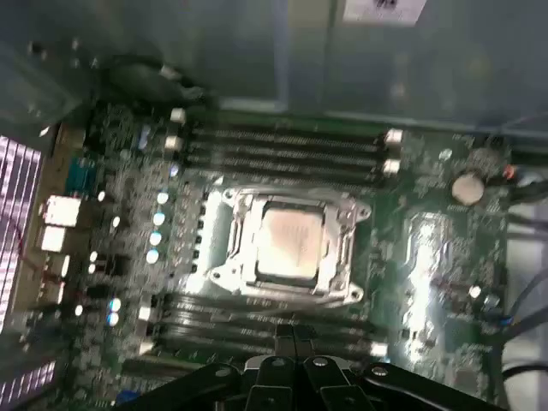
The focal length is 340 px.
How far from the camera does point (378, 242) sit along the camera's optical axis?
23.8 centimetres

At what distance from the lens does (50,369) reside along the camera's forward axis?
234 mm

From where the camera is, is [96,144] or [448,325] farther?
[96,144]

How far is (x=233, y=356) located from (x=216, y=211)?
10.1 cm

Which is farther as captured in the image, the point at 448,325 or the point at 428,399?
the point at 448,325

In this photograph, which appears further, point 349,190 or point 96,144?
point 96,144

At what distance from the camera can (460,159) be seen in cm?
24.0

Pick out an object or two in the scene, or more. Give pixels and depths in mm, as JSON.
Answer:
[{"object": "socket", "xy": [342, 249], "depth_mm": 236}, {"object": "motherboard", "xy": [428, 249], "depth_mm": 235}, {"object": "cpu", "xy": [288, 243], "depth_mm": 237}]

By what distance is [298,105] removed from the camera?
0.238 meters

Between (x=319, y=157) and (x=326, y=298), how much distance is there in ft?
0.327

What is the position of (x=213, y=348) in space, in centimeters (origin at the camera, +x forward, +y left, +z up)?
(23.5, 4.1, -9.6)

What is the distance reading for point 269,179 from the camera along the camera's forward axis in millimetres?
248

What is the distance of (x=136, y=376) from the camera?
22.8 centimetres

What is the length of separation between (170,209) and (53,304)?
0.336 ft

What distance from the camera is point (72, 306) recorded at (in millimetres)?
242

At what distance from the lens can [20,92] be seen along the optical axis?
0.569 feet

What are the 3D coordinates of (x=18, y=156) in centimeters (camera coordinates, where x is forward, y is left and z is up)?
(20.3, 15.4, 3.3)

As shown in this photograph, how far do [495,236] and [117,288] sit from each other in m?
0.271
